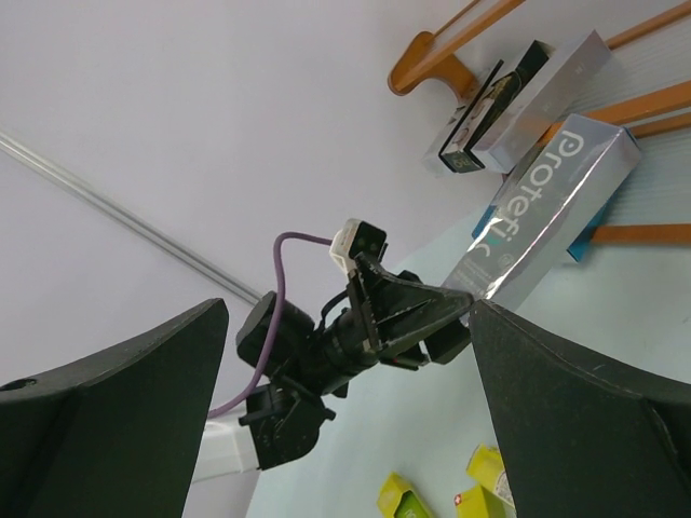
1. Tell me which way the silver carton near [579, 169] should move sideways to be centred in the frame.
left
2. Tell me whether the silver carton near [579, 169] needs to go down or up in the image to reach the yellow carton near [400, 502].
down
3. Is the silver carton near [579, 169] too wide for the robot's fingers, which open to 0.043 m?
yes
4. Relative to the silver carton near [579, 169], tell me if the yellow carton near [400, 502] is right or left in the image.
left
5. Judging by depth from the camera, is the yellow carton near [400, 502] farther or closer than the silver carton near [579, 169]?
farther
